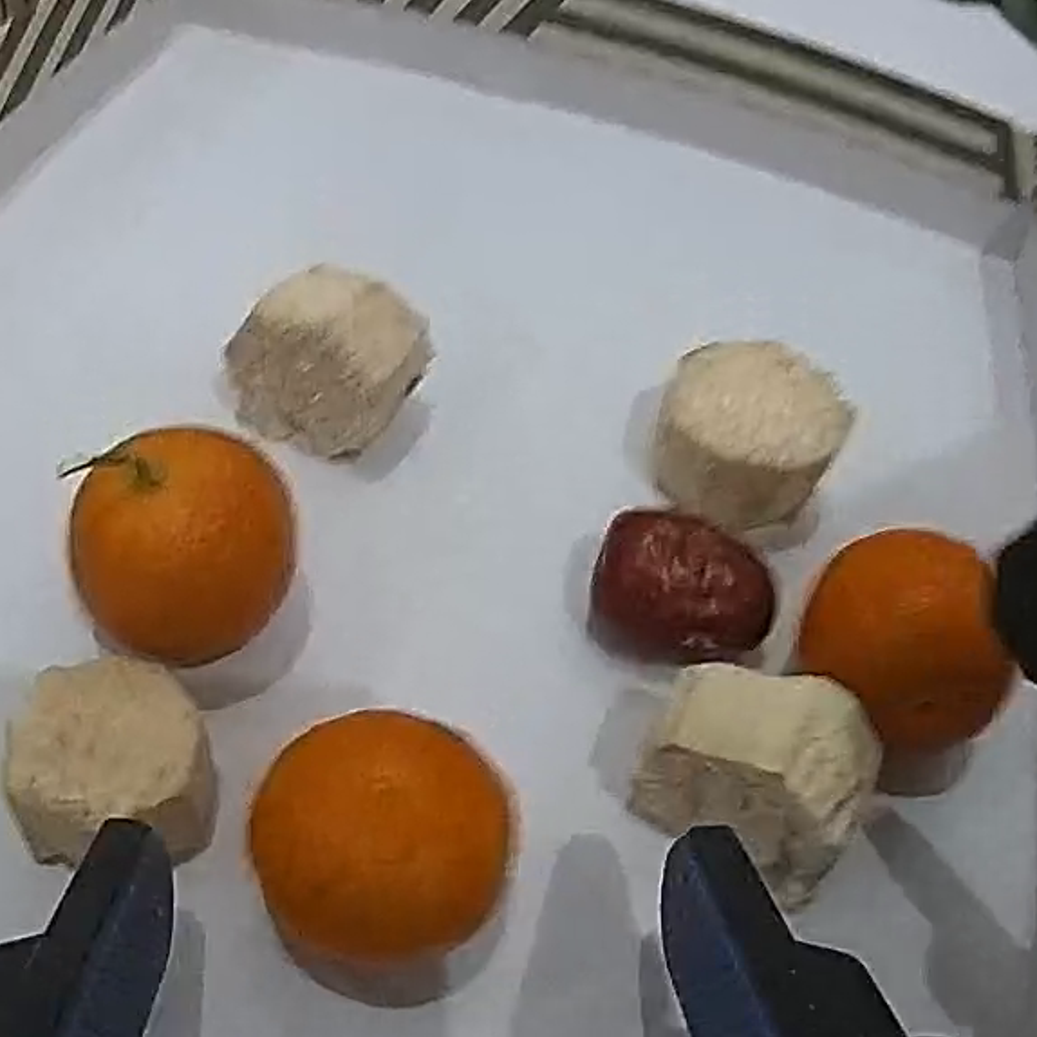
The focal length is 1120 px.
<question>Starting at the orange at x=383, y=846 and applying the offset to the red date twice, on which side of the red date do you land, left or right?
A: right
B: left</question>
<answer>A</answer>
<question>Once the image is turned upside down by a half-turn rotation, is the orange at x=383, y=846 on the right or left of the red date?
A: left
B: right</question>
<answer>B</answer>
